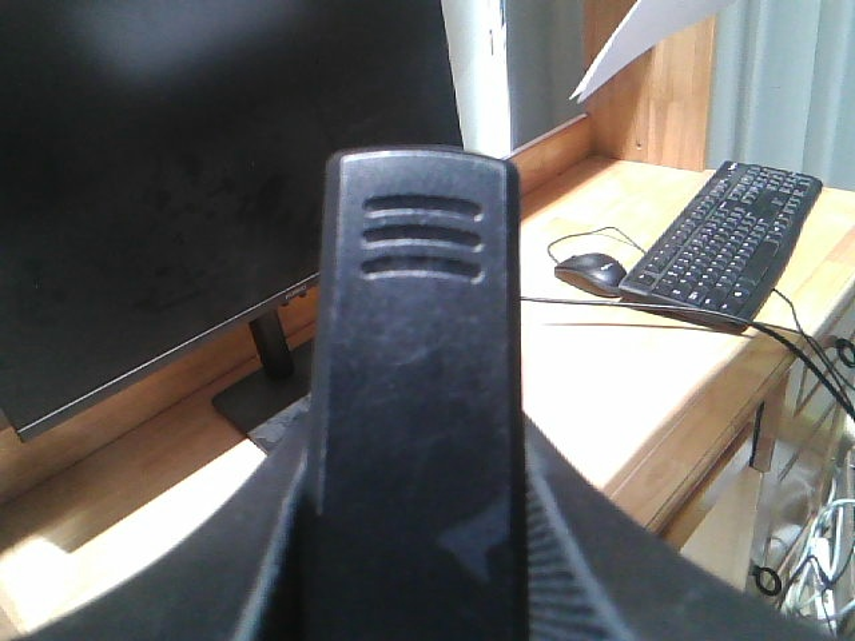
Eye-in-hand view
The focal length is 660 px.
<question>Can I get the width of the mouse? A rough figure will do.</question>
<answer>roughly 5 cm</answer>
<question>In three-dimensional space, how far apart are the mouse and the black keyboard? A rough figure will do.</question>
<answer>My estimate is 19 cm.</answer>
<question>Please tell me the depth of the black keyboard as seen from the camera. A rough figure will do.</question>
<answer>Depth: 87 cm.</answer>
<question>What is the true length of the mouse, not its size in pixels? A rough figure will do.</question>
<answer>About 8 cm.</answer>
